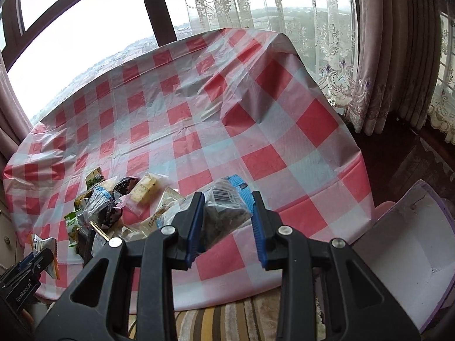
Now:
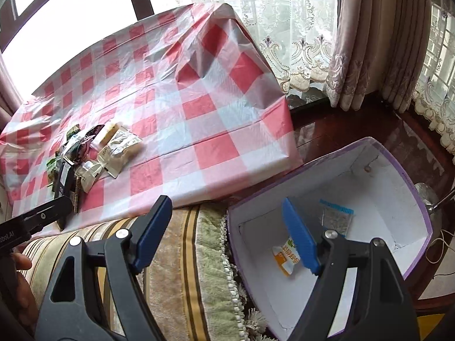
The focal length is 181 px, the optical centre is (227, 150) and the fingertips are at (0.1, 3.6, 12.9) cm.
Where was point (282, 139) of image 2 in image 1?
[364, 201]
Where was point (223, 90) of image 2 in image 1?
[289, 141]
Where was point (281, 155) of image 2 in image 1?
[365, 218]
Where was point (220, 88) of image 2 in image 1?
[285, 138]
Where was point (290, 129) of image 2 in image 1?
[369, 189]
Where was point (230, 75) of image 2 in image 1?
[298, 124]
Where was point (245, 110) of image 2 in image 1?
[320, 168]
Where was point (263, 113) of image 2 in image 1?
[341, 171]
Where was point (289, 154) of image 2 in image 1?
[371, 216]
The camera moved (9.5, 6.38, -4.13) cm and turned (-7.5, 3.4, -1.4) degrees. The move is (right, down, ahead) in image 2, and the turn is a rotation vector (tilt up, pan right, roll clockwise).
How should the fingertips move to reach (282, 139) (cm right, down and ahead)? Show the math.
Same point in image 1: (364, 201)
Lens distortion: too large to triangulate
Depth by eye: about 24.4 cm
Right of the camera: about 7.7 cm
Down from the camera: about -1.5 cm
Offset = (right, down, depth) - fingertips = (7.7, -1.5, 24.4) - (0.1, 3.6, 12.9) = (7.6, -5.1, 11.5) cm
Between the fingers? no
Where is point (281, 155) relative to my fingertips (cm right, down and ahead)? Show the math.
Same point in image 1: (365, 218)
Lens distortion: too large to triangulate
Depth by eye: about 23.5 cm
Right of the camera: about 7.2 cm
Down from the camera: about 0.7 cm
Offset = (right, down, depth) - fingertips = (7.2, 0.7, 23.5) - (0.1, 3.6, 12.9) = (7.1, -2.9, 10.6) cm
Between the fingers? no
